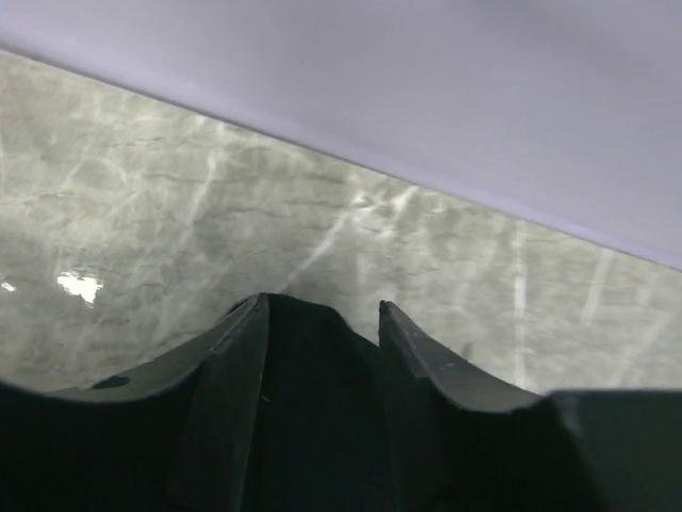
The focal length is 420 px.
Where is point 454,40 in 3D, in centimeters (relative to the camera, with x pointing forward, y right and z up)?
(24.8, 6.9, 13.1)

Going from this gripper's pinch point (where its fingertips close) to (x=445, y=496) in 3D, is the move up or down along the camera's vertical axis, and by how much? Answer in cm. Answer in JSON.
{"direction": "down", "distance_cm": 2.2}

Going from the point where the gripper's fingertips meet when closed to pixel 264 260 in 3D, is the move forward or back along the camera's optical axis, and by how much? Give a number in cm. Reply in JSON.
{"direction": "forward", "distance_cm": 4.8}

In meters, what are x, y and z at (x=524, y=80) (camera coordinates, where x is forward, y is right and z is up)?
(0.273, 0.122, 0.118)

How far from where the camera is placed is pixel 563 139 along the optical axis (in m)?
0.287

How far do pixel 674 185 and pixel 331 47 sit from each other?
310 millimetres

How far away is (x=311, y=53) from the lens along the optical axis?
21.0cm

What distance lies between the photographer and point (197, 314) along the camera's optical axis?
7.26 inches

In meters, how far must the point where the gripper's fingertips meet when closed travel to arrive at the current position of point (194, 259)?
0.070

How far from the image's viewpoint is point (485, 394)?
0.071m

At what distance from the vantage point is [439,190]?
24.2 centimetres

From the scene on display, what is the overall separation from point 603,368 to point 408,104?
0.775ft

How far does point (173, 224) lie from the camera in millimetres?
181

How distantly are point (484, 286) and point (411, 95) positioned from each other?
4.75 inches

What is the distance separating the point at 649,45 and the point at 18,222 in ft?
1.431

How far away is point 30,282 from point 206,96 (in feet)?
0.346

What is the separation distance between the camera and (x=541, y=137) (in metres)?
0.279

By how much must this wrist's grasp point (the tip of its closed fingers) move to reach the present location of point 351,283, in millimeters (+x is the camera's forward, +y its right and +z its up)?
(67, 12, 5)

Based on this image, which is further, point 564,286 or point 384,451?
point 564,286

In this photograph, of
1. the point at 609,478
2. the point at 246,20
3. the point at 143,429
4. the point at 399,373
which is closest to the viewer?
the point at 609,478

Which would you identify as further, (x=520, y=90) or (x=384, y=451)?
(x=520, y=90)

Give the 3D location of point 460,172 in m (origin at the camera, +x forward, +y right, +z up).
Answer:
(0.248, 0.072, 0.051)

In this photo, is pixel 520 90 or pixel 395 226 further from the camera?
pixel 520 90

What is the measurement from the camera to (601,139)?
0.999 ft

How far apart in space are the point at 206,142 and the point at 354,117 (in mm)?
78

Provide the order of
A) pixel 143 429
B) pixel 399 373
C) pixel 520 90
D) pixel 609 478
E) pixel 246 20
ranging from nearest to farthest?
pixel 609 478, pixel 143 429, pixel 399 373, pixel 246 20, pixel 520 90

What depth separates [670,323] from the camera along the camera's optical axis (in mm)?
338
